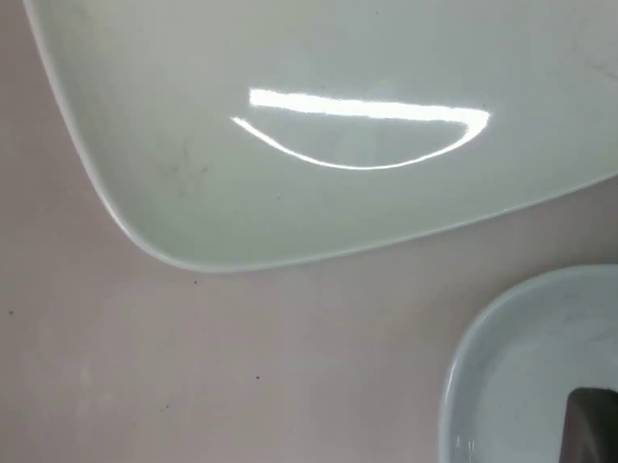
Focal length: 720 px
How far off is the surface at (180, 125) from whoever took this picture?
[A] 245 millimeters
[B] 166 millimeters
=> [A] 245 millimeters
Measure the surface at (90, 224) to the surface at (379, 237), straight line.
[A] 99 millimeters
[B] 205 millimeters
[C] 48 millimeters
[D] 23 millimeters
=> [A] 99 millimeters
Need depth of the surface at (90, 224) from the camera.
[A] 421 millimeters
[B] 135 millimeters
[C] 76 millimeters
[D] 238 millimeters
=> [D] 238 millimeters
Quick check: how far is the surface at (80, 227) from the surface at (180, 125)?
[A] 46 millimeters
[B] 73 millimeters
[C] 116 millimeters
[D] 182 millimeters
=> [A] 46 millimeters
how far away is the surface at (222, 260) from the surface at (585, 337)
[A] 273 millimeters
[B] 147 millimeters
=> [B] 147 millimeters
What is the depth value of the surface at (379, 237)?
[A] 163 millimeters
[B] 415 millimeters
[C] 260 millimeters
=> [C] 260 millimeters
